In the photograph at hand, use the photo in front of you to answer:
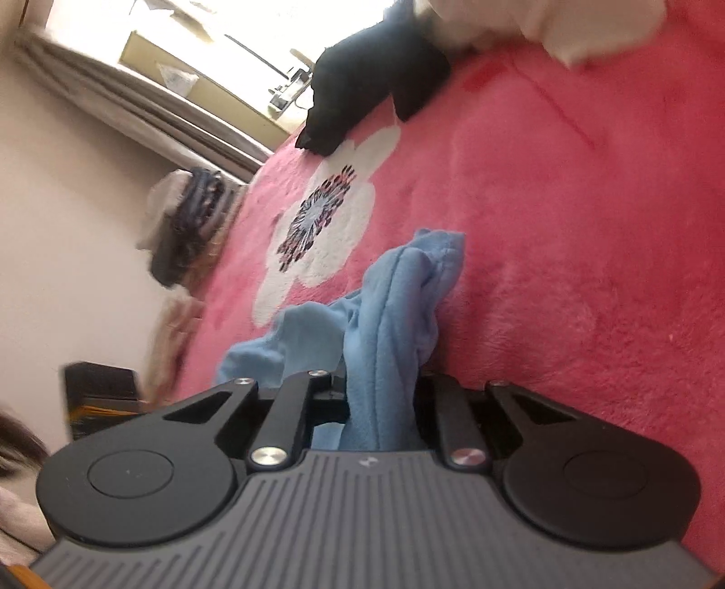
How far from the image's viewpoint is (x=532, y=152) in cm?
16.2

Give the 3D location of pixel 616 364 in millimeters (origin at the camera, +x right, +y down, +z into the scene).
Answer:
(82, 27, 87)

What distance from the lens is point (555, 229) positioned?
13.1 cm

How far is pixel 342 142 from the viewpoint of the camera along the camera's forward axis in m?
0.436

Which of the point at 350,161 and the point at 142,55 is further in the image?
the point at 142,55

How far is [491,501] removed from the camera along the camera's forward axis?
43 mm

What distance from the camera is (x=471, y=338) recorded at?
140 millimetres

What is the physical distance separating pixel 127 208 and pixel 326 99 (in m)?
1.515

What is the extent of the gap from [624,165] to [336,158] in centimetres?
35.8

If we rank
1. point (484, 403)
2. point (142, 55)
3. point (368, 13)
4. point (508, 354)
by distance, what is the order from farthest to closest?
point (368, 13)
point (142, 55)
point (508, 354)
point (484, 403)

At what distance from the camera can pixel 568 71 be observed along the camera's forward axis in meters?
0.164

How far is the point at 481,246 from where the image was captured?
0.526 ft

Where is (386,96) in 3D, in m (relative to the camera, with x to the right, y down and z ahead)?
(0.024, -0.246, 0.403)

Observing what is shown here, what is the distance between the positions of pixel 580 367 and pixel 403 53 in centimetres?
34.6

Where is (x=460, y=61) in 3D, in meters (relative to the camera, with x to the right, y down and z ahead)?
(0.101, -0.239, 0.302)

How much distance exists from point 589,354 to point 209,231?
75.8 centimetres

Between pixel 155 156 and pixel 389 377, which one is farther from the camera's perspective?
pixel 155 156

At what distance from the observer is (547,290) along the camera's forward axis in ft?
0.398

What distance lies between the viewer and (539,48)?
0.200 m

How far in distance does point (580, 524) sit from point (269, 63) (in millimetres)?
2837

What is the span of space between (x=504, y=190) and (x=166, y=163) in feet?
6.621

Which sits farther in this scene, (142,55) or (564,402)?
(142,55)

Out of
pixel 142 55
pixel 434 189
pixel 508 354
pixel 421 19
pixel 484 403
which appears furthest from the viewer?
pixel 142 55
